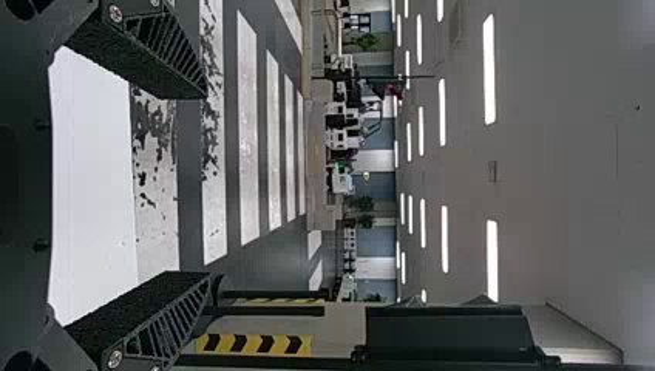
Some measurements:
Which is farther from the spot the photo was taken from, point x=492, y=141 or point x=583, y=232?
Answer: point x=492, y=141
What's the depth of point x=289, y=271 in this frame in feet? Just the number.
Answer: 16.5
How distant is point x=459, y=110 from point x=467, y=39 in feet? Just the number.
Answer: 3.4
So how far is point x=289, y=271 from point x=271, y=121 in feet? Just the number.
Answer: 7.4
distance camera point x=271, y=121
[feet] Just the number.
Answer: 13.8
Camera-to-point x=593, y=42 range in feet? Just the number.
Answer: 7.2
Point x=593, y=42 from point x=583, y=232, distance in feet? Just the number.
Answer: 4.2
